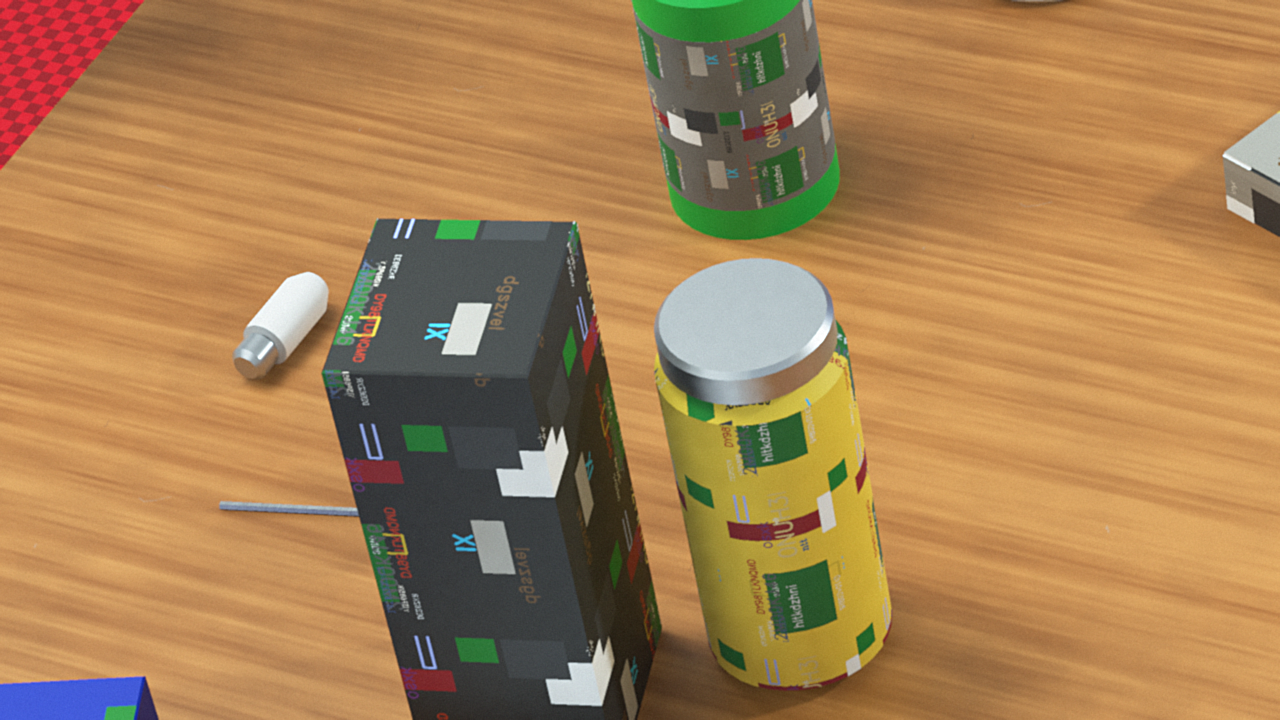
(1) what is distance between the plug at pixel <281, 325> and the jar at pixel <772, 474>
Give it in feet. No need to be exact.
Solution: It comes to 1ft.
(2) How far away from the viewer does the box at pixel <493, 473> sit? Give it in feet. No need to be exact.
Solution: It's 5ft away.
(3) Compute the depth of the plug at pixel <281, 325> in camera coordinates. Give it in feet. No need to be exact.
Solution: About 6ft.
